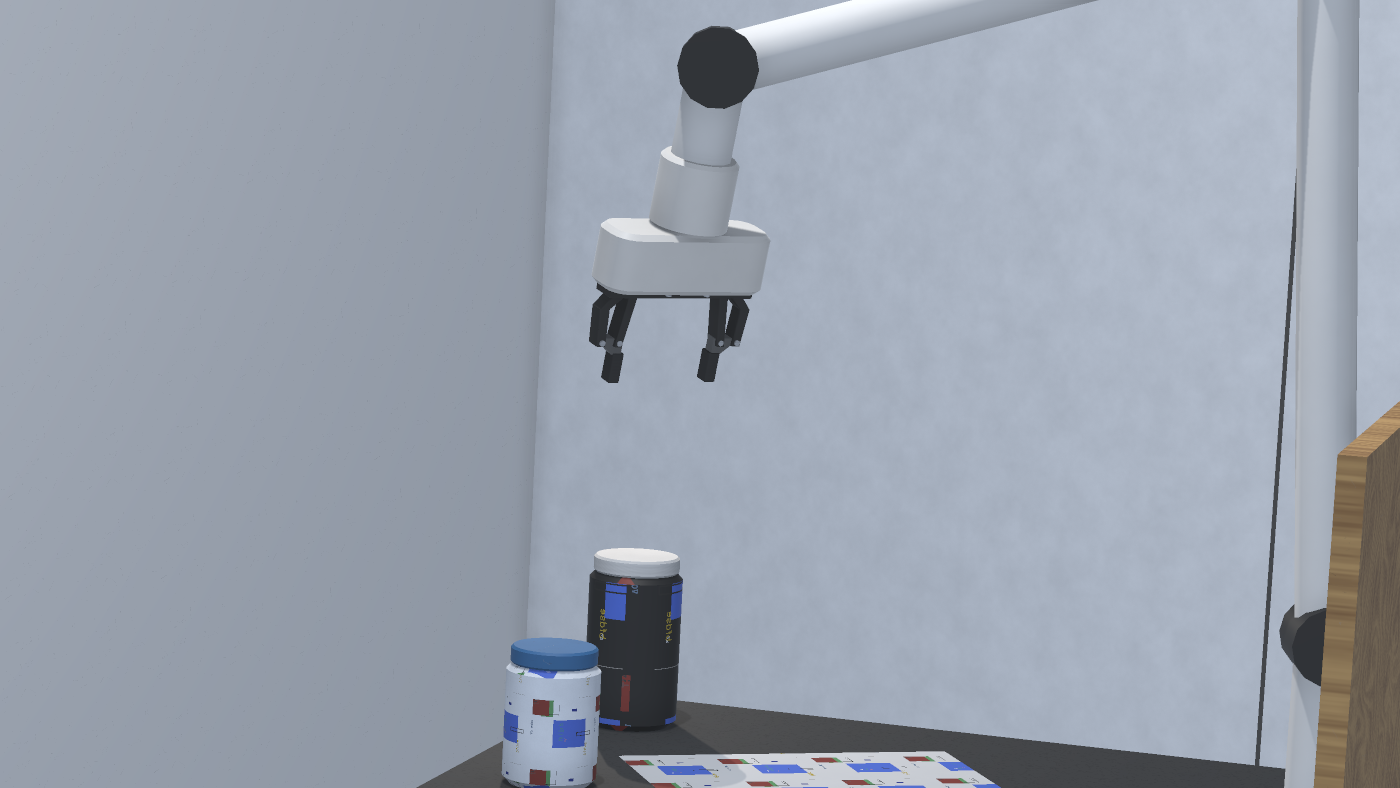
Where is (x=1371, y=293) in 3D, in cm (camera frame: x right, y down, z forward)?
(98.6, -14.8, 541.2)

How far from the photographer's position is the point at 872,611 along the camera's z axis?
237.79 inches

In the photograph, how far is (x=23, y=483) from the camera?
18.418 ft

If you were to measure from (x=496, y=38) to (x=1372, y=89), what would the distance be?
1.623 m

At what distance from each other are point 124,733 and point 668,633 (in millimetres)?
2743

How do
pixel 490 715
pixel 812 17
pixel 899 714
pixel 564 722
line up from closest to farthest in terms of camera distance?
pixel 812 17 < pixel 564 722 < pixel 899 714 < pixel 490 715

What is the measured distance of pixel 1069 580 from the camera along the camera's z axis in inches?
227.79

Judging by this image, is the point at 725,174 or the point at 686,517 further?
the point at 686,517

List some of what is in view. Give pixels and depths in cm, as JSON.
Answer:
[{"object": "jar", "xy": [551, 714], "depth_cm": 299.7}]

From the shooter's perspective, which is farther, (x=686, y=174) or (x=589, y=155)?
(x=589, y=155)

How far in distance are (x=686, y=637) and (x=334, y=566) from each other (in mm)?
619

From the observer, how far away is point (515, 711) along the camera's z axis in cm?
301.0

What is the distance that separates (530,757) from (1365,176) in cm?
271.8

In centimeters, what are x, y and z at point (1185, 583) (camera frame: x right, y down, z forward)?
(74.4, 29.0, 564.8)

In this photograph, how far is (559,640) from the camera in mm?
3053

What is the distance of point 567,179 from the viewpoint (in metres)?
6.414

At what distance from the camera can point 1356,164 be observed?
2.799 meters

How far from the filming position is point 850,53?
2.748m
